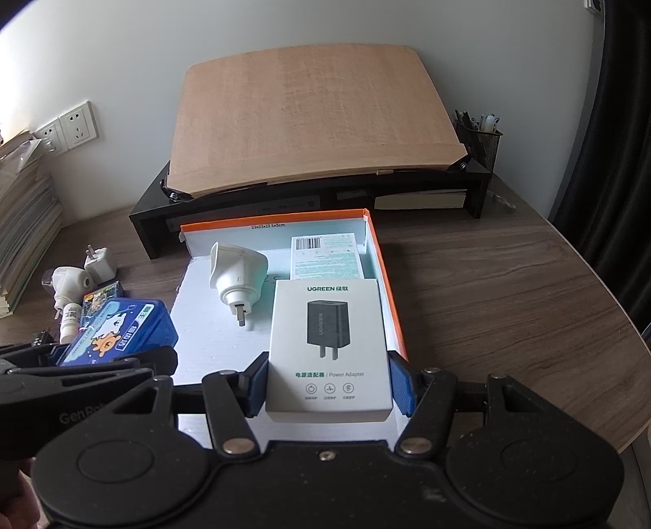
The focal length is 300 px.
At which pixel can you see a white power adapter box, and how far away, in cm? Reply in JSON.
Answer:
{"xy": [328, 346], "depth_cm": 13.0}

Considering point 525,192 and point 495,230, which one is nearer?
point 495,230

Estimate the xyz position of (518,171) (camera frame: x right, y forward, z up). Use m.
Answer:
(0.457, 0.588, 0.273)

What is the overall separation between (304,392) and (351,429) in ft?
0.31

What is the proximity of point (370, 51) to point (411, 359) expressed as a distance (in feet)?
1.50

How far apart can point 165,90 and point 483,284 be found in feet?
1.86

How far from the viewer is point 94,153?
0.42 metres

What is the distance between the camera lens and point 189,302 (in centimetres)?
31.0

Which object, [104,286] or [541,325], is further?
[104,286]

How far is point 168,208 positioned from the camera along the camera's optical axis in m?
0.33

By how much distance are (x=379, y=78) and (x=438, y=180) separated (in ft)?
0.61

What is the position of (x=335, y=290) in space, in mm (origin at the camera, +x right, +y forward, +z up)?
(4, 149, -2)

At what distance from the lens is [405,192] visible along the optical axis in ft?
1.29

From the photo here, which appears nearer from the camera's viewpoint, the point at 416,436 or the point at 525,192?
the point at 416,436

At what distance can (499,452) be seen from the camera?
4.9 centimetres

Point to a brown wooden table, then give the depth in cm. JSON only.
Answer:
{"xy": [509, 293], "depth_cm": 29.8}

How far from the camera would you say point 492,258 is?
340 mm

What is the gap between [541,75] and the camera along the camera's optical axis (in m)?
0.41

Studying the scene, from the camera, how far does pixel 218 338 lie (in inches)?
10.83
